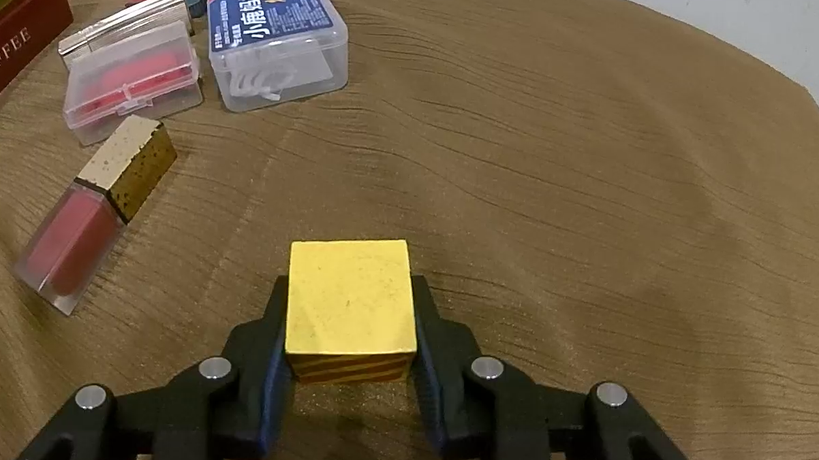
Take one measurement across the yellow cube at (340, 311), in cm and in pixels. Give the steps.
Physical size: about 3.0 cm
Endpoints: (286, 313), (414, 309)
Size in the image = sqrt((414 - 286)^2 + (313 - 309)^2) = 128 px
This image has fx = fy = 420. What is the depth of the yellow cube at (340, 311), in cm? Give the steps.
Depth = focal length * physical size / size in the image = 420 * 3.0 / 128 = 9.8 cm
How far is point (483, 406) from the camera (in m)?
0.069
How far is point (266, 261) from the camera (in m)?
0.139
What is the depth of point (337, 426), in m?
0.104
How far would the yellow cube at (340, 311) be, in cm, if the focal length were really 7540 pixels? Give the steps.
Depth = focal length * physical size / size in the image = 7540 * 3.0 / 128 = 176.7 cm
